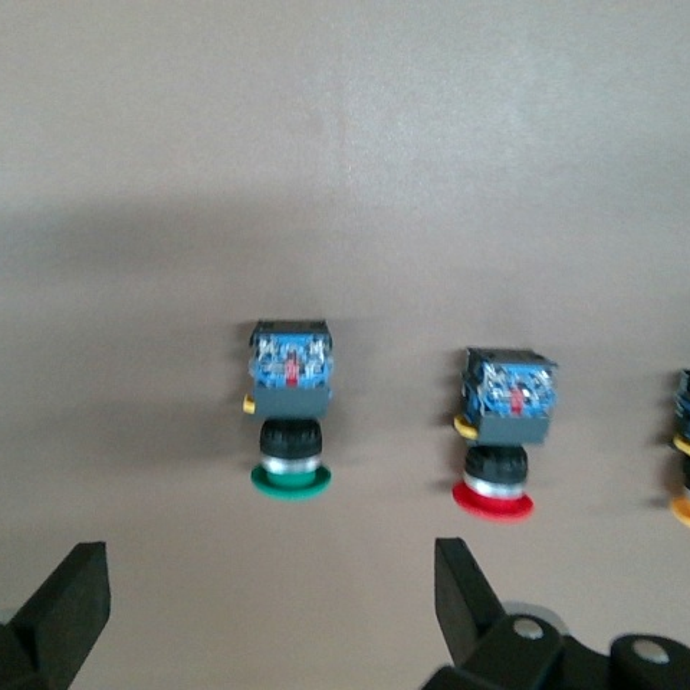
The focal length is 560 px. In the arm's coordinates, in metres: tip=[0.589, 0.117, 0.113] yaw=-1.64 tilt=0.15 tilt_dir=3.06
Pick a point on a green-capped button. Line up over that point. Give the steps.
Green-capped button: pixel (292, 417)
Going straight down, the gripper lands at: (282, 427)
Gap right in the image ≈ 0.005 m
Gap up in the image ≈ 0.002 m
Image right, in the arm's axes = (cos(yaw), sin(yaw)) = (cos(-1.64), sin(-1.64)) = (-0.069, -0.998)
Image up, in the arm's axes = (-sin(yaw), cos(yaw)) = (0.998, -0.069)
Move = gap right · image right + gap up · image up = 0.005 · (-0.069, -0.998) + 0.002 · (0.998, -0.069) = (0.002, -0.005) m
New position = tip + move = (0.589, 0.117) + (0.002, -0.005) = (0.591, 0.112) m
Length of the move = √(0.002² + (-0.005)²) = 0.005 m
Lined up before moving (within 0.02 m)? 0.005 < 0.02, so yes
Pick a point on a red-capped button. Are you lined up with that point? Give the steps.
Red-capped button: pixel (498, 431)
Going straight down, the gripper lands at: (282, 427)
Gap right in the image ≈ 0.097 m
Gap up in the image ≈ -0.003 m
Image right, in the arm's axes = (cos(yaw), sin(yaw)) = (cos(-1.64), sin(-1.64)) = (-0.069, -0.998)
Image up, in the arm's axes = (-sin(yaw), cos(yaw)) = (0.998, -0.069)
Move = gap right · image right + gap up · image up = 0.097 · (-0.069, -0.998) + (-0.003) · (0.998, -0.069) = (-0.010, -0.097) m
New position = tip + move = (0.589, 0.117) + (-0.010, -0.097) = (0.579, 0.020) m
Length of the move = √((-0.010)² + (-0.097)²) = 0.098 m
Lined up (within 0.02 m)? 0.098 ≥ 0.02, so no
